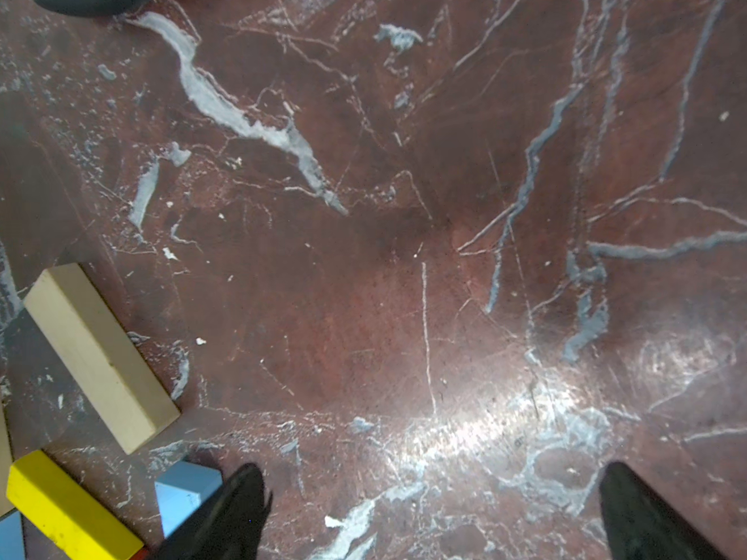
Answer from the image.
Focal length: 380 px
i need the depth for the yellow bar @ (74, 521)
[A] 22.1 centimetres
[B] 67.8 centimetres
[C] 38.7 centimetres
A
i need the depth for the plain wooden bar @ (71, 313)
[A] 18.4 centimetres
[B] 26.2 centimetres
A
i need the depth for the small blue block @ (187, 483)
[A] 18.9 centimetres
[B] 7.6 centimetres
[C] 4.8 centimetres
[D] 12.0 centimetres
A
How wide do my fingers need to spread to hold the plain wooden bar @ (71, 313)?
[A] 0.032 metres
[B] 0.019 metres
A
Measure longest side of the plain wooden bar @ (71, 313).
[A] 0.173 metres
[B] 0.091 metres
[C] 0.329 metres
B
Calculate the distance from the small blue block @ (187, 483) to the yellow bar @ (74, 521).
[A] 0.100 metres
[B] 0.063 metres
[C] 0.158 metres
A
